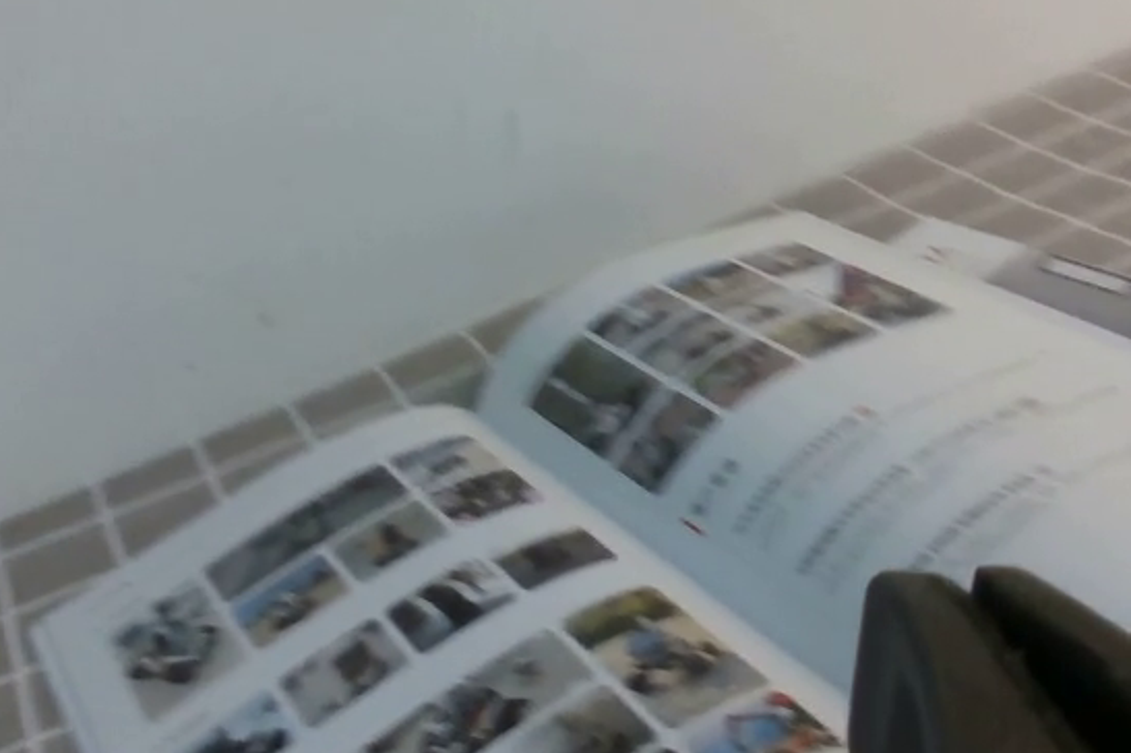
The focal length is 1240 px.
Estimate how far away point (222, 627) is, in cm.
46.4
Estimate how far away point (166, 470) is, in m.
0.581
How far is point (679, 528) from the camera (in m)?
0.467
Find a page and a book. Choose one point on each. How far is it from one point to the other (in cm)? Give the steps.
Page: at (402, 636), depth ≈ 43.5 cm
Book: at (567, 600), depth ≈ 43.4 cm
Offset in the image plane ≈ 5.9 cm
Depth offset = 43.5 − 43.4 = 0.1 cm
Total distance = √(offset in the image plane² + depth offset²) = √(5.9² + 0.1²) = 5.9 cm
